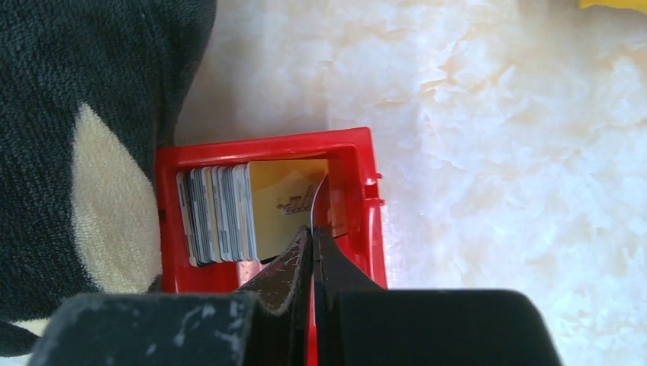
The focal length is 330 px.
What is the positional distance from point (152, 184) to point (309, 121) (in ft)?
0.434

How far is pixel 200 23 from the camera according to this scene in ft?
0.511

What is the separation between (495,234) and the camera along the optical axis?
263 millimetres

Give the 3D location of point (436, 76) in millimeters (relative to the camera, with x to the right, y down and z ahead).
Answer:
(87, -85, 256)

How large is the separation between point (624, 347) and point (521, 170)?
0.174m

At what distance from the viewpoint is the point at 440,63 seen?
0.840 ft

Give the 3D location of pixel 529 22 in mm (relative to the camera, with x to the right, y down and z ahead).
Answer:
(164, -129, 259)

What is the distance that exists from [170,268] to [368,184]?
0.115 metres

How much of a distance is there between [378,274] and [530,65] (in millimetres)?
211

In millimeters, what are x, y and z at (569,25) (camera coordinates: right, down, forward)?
(197, -128, 261)

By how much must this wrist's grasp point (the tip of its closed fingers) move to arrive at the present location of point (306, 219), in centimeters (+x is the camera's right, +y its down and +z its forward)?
(-0.7, 0.1, 5.7)

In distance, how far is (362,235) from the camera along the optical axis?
191 millimetres

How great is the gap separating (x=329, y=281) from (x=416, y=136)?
197mm

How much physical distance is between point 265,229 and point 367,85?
0.458 ft

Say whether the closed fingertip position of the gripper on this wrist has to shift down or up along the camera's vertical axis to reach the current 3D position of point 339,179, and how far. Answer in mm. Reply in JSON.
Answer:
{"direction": "up", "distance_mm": 24}

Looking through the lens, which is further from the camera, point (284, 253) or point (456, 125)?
point (456, 125)

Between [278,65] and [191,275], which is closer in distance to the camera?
[191,275]

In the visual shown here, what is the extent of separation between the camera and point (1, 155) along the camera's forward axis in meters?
0.102

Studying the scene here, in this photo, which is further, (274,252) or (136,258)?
(274,252)

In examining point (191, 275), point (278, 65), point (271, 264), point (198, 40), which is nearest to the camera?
point (271, 264)

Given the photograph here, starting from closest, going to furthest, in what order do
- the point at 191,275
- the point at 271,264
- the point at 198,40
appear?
the point at 271,264 → the point at 198,40 → the point at 191,275

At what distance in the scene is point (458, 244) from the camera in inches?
10.30

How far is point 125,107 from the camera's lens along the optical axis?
0.132m

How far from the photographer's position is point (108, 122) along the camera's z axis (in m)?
0.127

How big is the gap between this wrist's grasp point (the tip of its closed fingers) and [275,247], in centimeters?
4.8

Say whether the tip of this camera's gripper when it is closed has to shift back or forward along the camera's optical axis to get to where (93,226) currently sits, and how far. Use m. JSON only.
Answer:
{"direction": "back", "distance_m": 0.026}

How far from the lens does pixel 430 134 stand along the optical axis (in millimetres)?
258
